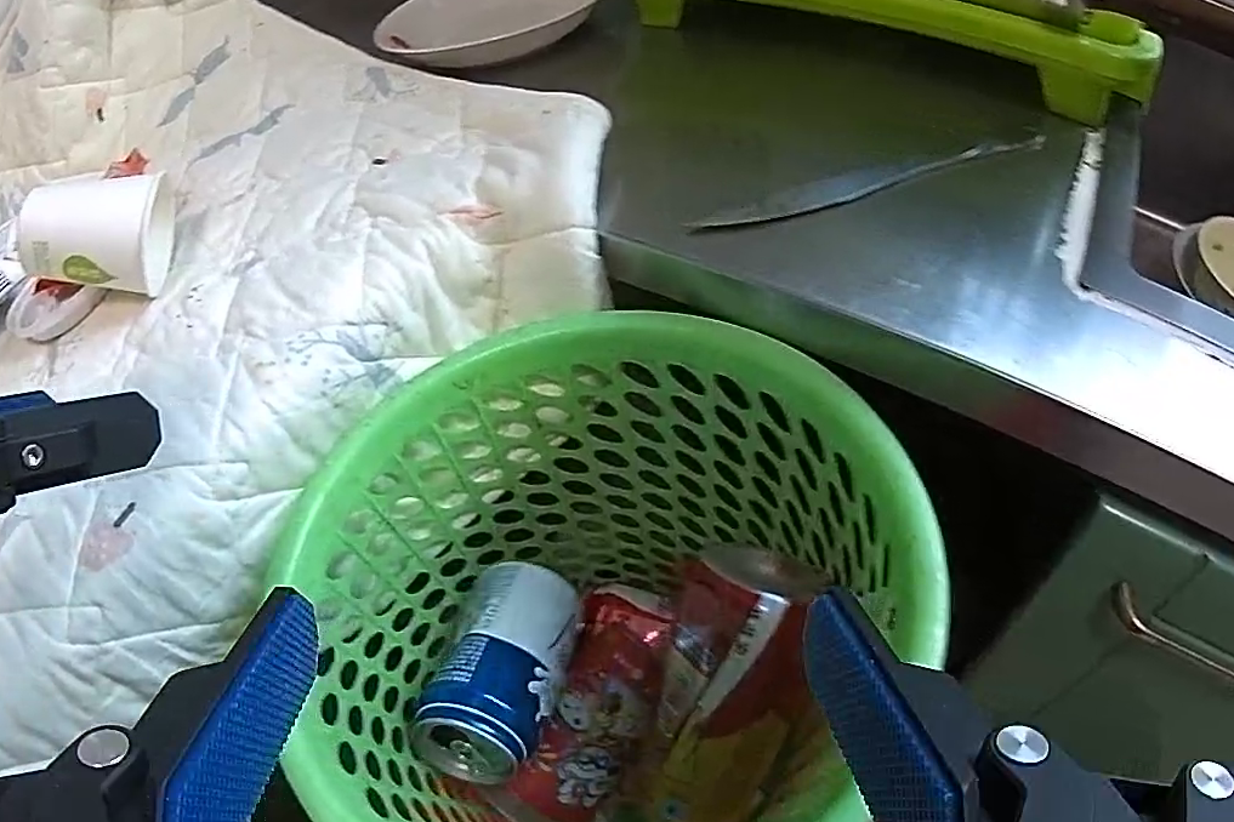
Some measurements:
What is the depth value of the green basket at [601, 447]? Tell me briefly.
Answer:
15.6 in.
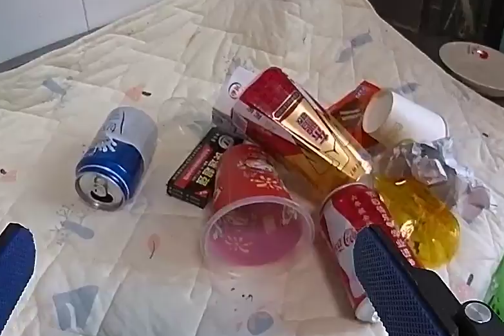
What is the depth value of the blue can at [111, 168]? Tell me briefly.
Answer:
14.8 in.
